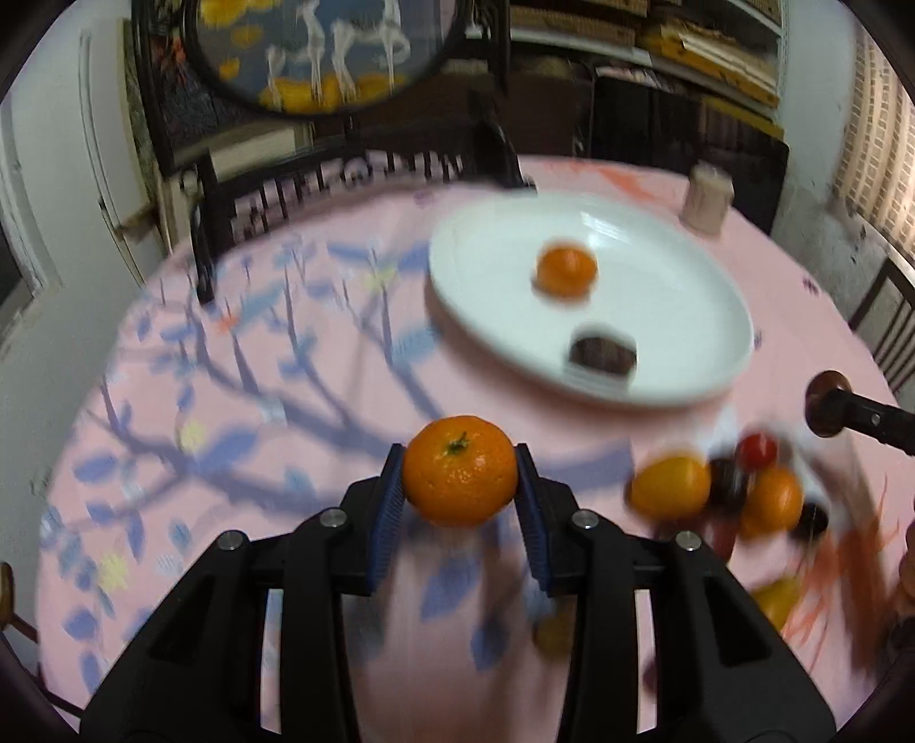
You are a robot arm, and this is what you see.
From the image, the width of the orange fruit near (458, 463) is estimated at 0.036 meters.
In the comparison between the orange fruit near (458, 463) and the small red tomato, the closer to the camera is the orange fruit.
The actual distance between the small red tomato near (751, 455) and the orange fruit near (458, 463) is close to 0.177 meters.
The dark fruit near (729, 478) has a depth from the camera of 0.123 meters.
